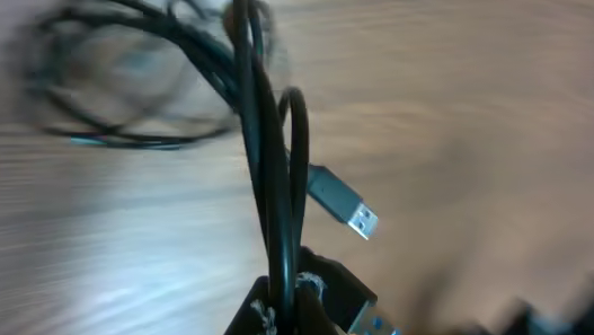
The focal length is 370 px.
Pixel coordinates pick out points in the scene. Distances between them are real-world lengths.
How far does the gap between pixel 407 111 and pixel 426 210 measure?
143 millimetres

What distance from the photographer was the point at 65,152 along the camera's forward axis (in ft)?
0.967

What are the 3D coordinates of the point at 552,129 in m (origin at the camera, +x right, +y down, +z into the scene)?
(0.380, -0.057, 0.548)

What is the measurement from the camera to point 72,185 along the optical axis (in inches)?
11.95

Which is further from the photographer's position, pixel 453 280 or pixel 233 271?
pixel 453 280

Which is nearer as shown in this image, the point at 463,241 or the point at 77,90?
the point at 77,90

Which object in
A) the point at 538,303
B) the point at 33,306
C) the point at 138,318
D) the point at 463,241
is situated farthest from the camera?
the point at 538,303

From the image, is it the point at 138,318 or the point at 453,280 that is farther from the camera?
the point at 453,280

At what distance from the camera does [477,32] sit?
0.436 m

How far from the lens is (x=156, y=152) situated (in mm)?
324

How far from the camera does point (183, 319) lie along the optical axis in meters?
0.385

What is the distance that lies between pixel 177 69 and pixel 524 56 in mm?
438

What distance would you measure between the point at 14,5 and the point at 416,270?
52.1cm

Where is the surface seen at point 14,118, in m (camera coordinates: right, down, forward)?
(-0.217, -0.037, 0.273)

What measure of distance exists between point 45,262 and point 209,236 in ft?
0.470

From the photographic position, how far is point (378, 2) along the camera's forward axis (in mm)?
371

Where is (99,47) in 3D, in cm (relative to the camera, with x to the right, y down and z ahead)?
(-15.6, -9.4, 28.3)

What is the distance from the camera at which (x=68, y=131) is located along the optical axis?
0.954 ft

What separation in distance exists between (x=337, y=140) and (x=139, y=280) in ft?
0.809

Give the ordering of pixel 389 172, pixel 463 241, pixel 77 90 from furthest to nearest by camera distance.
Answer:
pixel 463 241 → pixel 389 172 → pixel 77 90

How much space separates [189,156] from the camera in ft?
1.109

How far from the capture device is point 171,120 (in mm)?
322

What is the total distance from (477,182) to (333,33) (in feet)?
0.998
